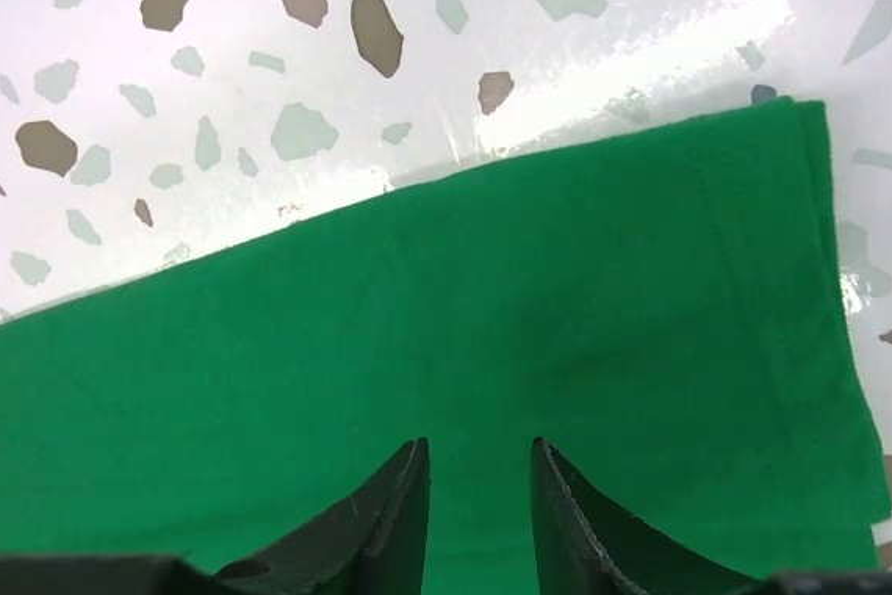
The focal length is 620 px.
Does the green cloth at (622, 298) lie on the left-hand or right-hand side of the gripper?
Answer: right
Tell me the along-axis distance from the gripper's tips to the green cloth at (622, 298). In mm, please.
Answer: around 40 mm
